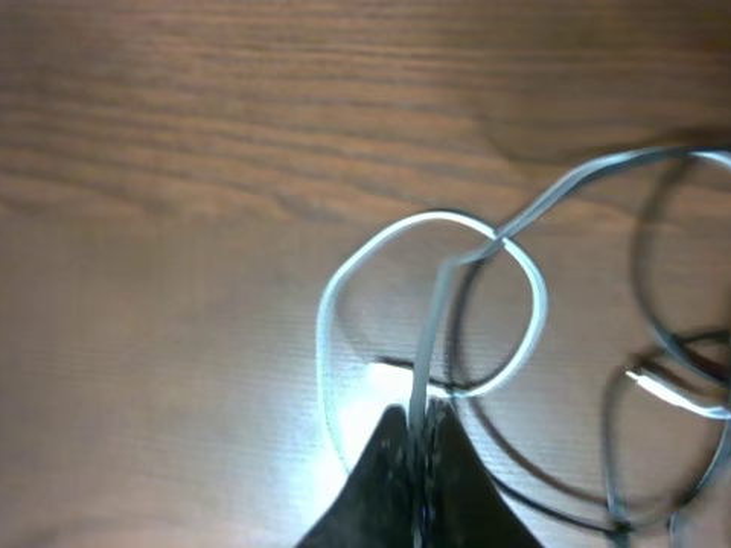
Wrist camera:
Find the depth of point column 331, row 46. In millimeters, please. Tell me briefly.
From the viewpoint of this photo, point column 331, row 46 is 262 mm away.
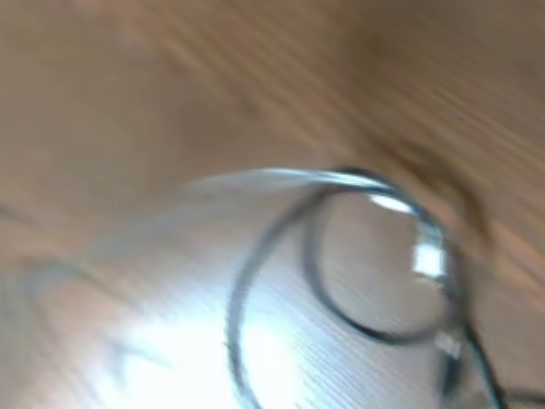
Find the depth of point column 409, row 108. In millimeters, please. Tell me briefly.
From the viewpoint of this photo, point column 409, row 108 is 427 mm away.
